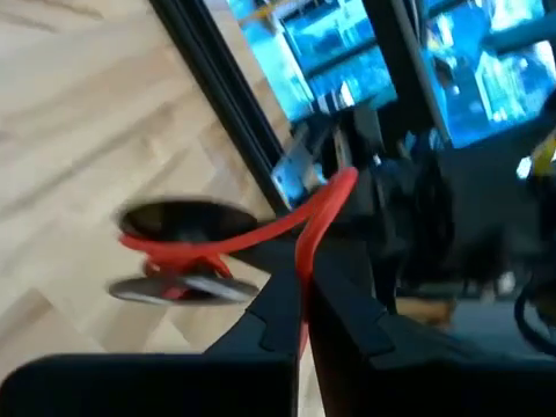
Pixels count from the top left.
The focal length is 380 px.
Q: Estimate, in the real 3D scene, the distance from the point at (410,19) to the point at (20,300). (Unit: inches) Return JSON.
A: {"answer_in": 31}
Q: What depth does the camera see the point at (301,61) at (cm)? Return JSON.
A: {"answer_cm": 304}
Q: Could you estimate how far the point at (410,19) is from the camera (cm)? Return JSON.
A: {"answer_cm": 73}
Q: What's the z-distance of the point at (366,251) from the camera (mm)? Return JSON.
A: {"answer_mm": 198}
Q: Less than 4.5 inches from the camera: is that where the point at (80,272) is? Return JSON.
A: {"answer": false}
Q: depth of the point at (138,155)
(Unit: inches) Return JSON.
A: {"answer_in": 12}
